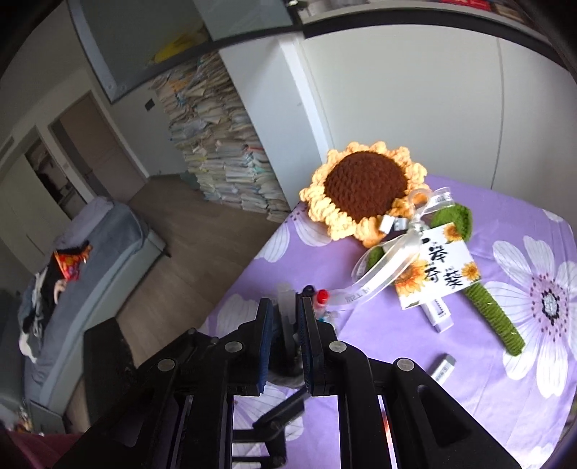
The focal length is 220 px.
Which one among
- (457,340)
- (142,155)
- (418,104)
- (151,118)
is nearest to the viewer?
(457,340)

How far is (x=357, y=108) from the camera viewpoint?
0.517 metres

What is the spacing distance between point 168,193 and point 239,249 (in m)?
1.613

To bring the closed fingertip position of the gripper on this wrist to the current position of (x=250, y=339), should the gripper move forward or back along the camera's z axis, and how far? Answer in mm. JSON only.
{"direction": "back", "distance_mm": 44}

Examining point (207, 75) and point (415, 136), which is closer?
point (415, 136)

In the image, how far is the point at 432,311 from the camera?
20.5 cm

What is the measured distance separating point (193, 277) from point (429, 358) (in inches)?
48.02

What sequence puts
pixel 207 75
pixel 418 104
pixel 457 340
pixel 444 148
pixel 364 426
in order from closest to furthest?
pixel 364 426
pixel 457 340
pixel 418 104
pixel 444 148
pixel 207 75

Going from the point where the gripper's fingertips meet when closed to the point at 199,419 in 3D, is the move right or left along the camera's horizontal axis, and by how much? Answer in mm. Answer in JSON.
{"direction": "left", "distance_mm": 25}

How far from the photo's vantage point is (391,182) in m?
0.283

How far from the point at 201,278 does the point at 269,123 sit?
0.878 meters

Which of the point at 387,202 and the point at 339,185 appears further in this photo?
the point at 339,185

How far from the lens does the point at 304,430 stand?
0.180 metres

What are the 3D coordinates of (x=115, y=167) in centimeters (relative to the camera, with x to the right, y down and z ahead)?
(-274.2, -127.2, 261.3)

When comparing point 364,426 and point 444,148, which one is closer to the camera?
point 364,426

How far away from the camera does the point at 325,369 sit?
0.071m

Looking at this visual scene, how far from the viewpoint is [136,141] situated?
2.398m

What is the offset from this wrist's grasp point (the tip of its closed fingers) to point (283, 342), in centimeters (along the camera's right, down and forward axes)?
(-0.3, 2.7, 0.9)

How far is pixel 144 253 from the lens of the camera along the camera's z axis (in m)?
1.214

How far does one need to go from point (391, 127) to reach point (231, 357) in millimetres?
651

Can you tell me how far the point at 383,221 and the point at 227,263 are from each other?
1015 millimetres

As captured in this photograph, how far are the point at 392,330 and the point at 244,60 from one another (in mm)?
748

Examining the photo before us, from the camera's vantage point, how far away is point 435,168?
51.3cm

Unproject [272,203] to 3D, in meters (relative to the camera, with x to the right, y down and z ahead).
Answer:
(-0.075, -0.231, 1.170)

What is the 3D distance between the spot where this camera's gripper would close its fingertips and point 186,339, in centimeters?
11.6

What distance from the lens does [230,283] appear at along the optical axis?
3.519 feet

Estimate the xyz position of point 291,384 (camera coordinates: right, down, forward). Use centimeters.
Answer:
(0.3, 10.0, 13.9)
